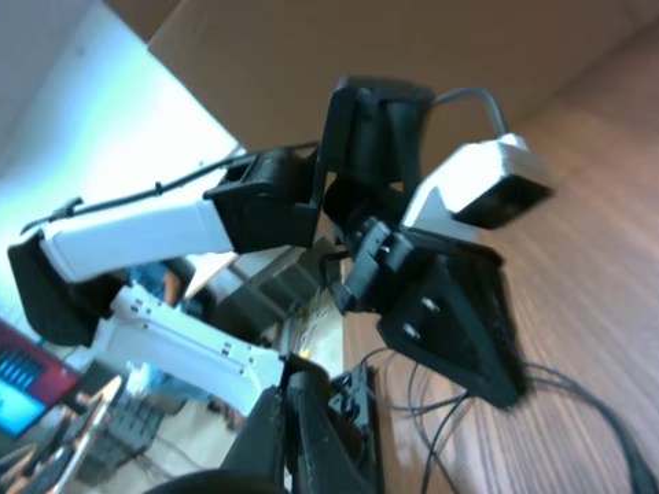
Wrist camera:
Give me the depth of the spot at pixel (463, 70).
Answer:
0.850 m
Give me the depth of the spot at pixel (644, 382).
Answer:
0.399 m
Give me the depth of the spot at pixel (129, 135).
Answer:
2.116 m
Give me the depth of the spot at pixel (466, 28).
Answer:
0.816 m
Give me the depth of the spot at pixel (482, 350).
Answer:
0.233 m
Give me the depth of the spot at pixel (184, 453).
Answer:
2.640 m
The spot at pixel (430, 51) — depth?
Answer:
0.835 m
